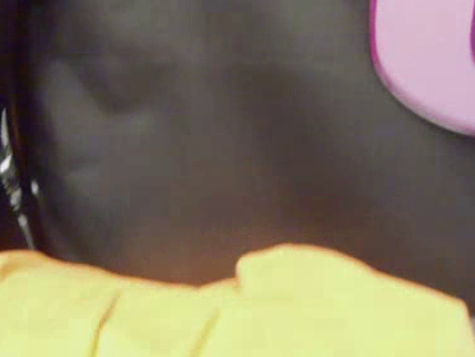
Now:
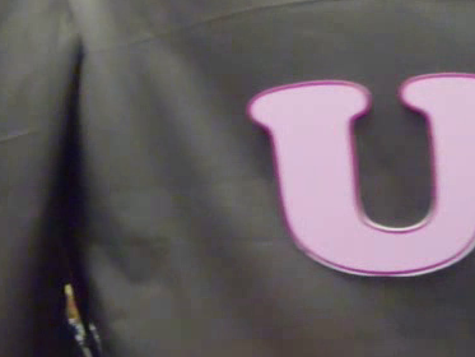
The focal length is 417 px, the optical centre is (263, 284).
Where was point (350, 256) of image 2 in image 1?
[445, 102]
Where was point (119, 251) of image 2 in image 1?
[95, 69]
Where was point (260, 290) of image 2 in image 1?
[310, 134]
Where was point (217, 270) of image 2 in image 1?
[250, 101]
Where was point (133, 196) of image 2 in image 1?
out of view
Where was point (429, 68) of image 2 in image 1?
out of view
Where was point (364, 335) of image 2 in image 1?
[437, 213]
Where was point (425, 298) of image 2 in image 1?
out of view
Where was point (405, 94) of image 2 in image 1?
out of view
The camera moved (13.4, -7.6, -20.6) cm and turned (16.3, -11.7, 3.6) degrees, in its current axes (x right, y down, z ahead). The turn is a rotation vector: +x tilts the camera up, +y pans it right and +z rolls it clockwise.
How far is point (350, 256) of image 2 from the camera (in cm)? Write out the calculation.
Match in image 1: (445, 102)
Lens distortion: too large to triangulate
Depth by eye ≈ 57.5 cm
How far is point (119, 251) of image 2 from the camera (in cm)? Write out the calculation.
Match in image 1: (95, 69)
Lens distortion: too large to triangulate
Depth by eye ≈ 66.6 cm
